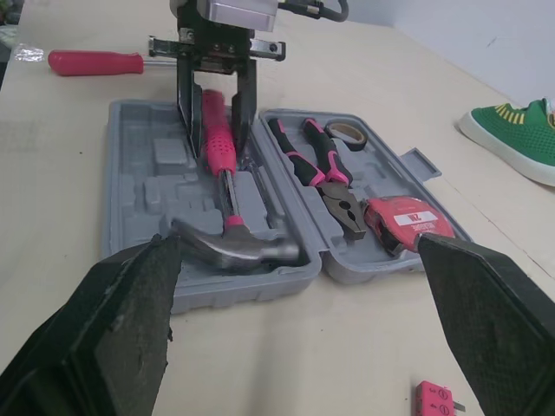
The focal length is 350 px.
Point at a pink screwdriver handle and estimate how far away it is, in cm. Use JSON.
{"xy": [66, 62], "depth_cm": 32.6}
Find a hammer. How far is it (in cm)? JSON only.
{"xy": [236, 250], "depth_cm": 19.1}
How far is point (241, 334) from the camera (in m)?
0.181
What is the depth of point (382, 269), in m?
0.213
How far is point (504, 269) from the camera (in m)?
0.069
